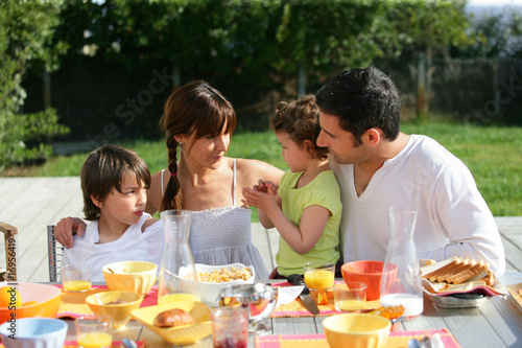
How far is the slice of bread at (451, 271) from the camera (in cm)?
208.0
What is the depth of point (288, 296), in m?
2.035
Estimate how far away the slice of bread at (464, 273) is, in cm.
207.0
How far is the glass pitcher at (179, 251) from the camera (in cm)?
182.2
